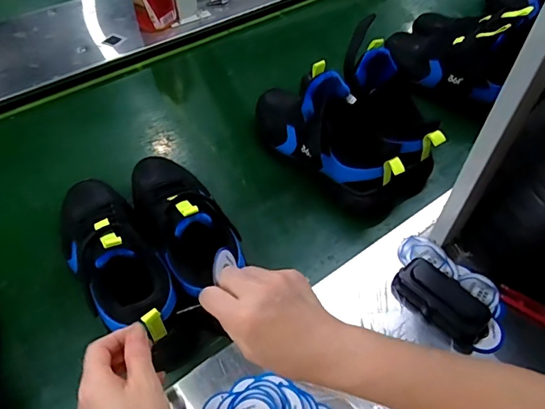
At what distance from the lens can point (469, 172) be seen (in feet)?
1.519

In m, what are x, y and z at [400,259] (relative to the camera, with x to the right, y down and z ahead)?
(0.163, 0.070, 0.559)

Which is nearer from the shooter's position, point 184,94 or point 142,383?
point 142,383

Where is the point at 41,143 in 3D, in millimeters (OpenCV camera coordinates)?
(-371, -99, 717)

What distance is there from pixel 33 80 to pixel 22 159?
6.76 inches

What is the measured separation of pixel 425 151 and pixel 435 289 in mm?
211

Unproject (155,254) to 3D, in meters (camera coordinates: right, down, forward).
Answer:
(-0.131, 0.057, 0.499)

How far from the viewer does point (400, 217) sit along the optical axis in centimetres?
64.1

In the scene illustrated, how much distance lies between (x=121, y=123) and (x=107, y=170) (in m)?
0.101

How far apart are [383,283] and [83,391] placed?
347 millimetres

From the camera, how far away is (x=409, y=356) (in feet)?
1.149

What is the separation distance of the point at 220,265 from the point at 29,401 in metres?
0.269

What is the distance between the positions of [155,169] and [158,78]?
257mm

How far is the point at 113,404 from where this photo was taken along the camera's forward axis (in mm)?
321

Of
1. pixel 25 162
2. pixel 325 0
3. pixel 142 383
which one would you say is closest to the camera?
pixel 142 383

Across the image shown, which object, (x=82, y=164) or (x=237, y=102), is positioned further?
(x=237, y=102)

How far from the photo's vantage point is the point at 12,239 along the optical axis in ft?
2.012

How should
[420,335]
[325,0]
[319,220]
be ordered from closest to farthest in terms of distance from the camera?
[420,335] → [319,220] → [325,0]

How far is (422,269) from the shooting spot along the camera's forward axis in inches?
20.39

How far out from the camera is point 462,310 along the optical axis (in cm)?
48.6

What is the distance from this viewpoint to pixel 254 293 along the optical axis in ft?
1.112

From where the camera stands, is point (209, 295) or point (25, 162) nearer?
point (209, 295)

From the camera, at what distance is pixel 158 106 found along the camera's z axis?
2.550 ft
